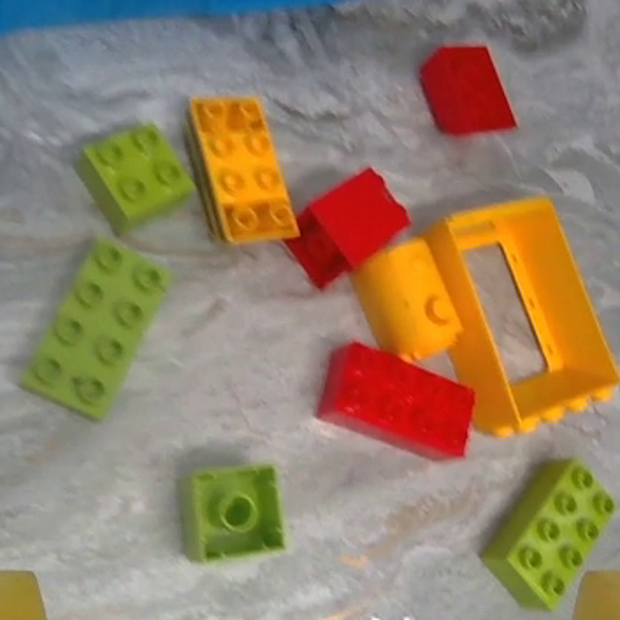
Prompt: Would shifting the red brick at x=396, y=399 a little to the right in the picture bring it closer to the green two-by-four there?
Response: no

Prompt: If the photo were mistakenly rotated 180 degrees and then flipped left-to-right, which side of centre would the green two-by-four be on, left or right?
Response: left

Prompt: To slide the small green square brick at x=234, y=513 horizontally in the image until it touches the red brick at x=396, y=399, which way does the small green square brick at x=234, y=513 move, right or left?
Response: right

